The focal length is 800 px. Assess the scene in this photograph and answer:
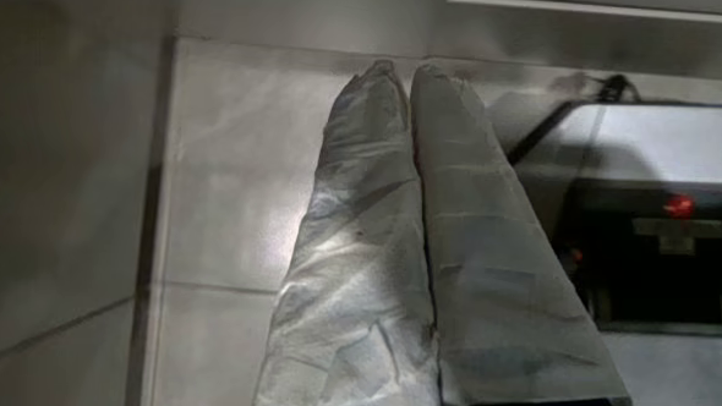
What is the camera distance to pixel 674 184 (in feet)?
3.225

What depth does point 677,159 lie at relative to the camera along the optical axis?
0.981 m

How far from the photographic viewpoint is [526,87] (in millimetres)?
1080

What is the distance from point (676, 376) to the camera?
0.410 m

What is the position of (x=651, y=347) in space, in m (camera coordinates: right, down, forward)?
(0.147, 0.073, 0.414)

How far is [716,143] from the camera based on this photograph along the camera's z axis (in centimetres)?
98.0

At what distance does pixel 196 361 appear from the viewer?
3.820 ft

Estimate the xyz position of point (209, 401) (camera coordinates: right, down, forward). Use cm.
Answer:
(-22.1, 28.7, 117.1)

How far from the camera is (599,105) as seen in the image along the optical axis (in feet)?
3.226

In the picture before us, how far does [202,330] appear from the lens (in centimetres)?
116.1

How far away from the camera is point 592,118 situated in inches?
38.65
